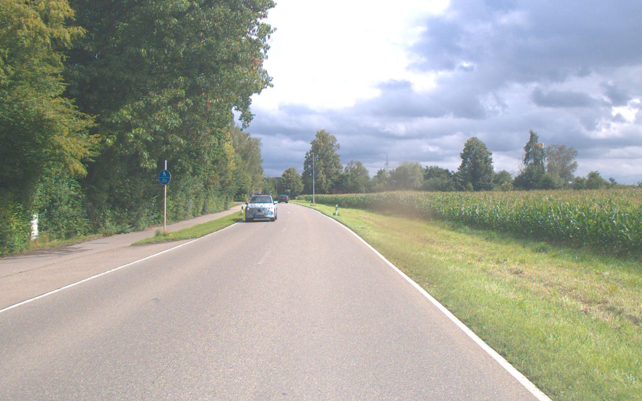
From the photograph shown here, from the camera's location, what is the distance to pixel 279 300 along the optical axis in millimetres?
9415

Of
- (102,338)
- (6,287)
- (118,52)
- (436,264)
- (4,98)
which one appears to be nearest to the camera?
(102,338)

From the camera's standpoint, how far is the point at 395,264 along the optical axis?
48.0 ft

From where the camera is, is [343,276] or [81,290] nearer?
[81,290]

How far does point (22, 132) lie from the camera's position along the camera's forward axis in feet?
59.3

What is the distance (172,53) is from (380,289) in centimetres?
2069

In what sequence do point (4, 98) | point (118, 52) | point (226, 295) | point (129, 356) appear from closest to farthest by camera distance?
point (129, 356) < point (226, 295) < point (4, 98) < point (118, 52)

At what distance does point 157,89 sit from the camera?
98.2 feet

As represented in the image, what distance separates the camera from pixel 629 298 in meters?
10.3

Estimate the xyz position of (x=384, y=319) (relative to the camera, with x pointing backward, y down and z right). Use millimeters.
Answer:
(-7979, 1446, 809)

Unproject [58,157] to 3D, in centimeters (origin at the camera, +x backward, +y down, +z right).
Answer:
(-2183, -141, -911)

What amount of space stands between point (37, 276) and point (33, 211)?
10149 mm

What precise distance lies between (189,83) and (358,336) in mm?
24603

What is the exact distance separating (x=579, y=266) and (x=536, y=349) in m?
10.5

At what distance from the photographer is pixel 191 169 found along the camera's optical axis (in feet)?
159

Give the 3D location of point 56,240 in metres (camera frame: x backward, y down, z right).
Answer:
(-25.05, 1.53, -10.53)

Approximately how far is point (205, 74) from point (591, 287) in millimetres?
27837

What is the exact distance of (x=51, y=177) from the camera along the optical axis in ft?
80.6

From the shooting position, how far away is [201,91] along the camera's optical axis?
1213 inches

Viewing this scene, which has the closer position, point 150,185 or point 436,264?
point 436,264

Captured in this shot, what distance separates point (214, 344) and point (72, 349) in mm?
1449

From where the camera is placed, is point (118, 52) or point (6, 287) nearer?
point (6, 287)

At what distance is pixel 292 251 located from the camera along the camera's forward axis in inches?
700
